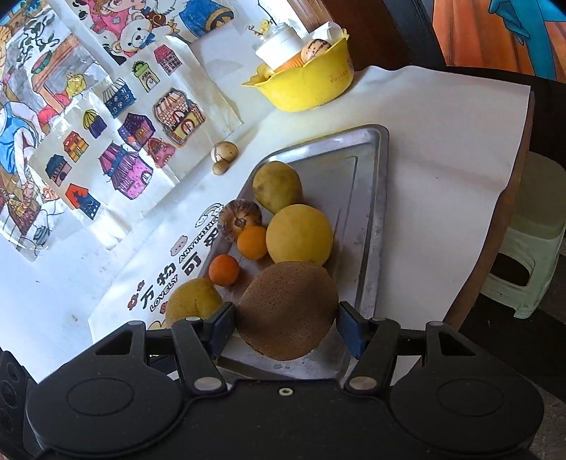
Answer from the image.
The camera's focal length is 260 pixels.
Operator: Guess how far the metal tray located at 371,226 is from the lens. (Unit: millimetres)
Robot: Roughly 203 millimetres
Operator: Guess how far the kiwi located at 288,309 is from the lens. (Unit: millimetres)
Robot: Roughly 124 millimetres
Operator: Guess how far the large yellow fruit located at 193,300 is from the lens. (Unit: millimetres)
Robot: Roughly 220 millimetres
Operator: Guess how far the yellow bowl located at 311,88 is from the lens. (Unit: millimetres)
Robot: Roughly 373 millimetres
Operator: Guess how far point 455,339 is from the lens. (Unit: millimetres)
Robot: Roughly 70 millimetres
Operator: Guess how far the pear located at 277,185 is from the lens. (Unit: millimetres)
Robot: Roughly 260 millimetres
